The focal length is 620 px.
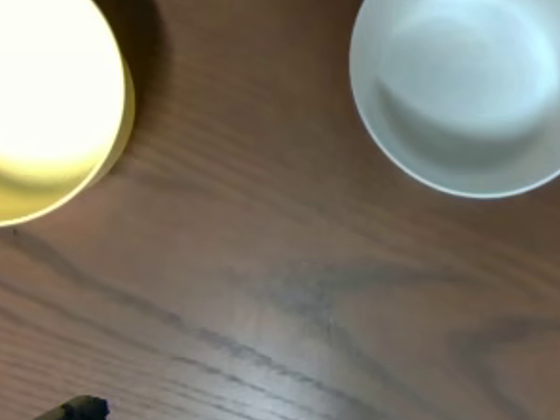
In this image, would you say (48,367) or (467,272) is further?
(48,367)

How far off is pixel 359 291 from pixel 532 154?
0.366ft

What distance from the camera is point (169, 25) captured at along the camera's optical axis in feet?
1.080

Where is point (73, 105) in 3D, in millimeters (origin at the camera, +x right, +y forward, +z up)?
(-101, 333, 52)

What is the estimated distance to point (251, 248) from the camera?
1.062ft

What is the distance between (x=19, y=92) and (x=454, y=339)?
9.94 inches

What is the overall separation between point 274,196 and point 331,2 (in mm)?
104

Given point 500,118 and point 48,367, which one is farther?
point 48,367

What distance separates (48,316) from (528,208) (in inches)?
9.92

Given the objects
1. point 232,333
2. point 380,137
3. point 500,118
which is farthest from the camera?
point 232,333

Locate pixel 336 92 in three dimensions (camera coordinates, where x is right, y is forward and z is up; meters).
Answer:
(0.030, 0.318, 0.060)

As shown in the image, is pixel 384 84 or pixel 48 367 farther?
pixel 48 367

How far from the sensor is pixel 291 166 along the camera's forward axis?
321 mm

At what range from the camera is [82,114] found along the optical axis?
33.2 centimetres

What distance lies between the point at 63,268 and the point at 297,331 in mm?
122

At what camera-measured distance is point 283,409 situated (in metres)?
0.322

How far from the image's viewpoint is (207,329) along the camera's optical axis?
32.7 centimetres

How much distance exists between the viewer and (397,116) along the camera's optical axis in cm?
30.9

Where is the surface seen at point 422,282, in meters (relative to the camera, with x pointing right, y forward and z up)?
(0.074, 0.312, -0.037)

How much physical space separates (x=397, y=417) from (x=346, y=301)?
0.217 feet

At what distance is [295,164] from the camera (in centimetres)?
32.1

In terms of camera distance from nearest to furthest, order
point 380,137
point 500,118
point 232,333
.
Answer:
point 380,137, point 500,118, point 232,333

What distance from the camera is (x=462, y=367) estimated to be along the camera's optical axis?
0.309 m
